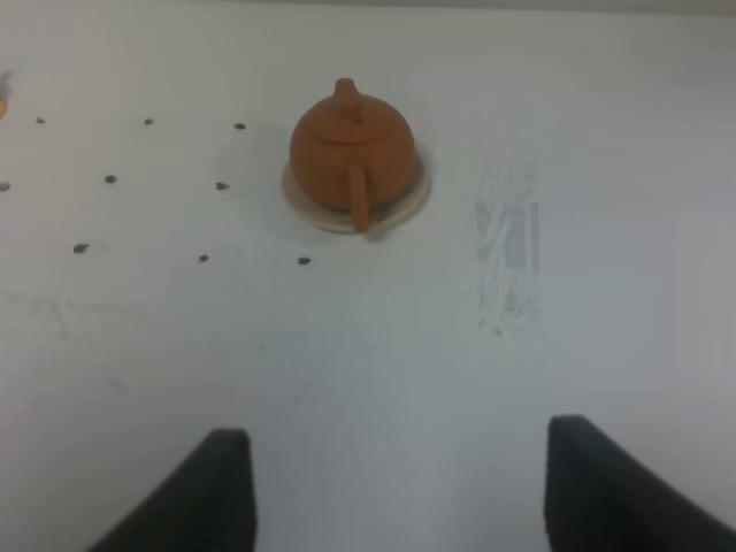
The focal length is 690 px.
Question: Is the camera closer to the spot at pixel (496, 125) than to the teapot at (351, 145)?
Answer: no

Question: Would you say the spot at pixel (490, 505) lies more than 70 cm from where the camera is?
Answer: no

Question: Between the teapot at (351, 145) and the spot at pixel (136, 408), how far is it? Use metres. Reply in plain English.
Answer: In the real scene, the spot at pixel (136, 408) and the teapot at (351, 145) are separated by 0.209 m, point to point.

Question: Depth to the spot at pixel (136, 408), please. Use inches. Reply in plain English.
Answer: From the lens, the spot at pixel (136, 408) is about 15.8 in away.

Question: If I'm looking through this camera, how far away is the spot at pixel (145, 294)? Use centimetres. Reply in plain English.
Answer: The distance between the lens and the spot at pixel (145, 294) is 45.6 cm.

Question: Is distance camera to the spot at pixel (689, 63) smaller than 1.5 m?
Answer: yes

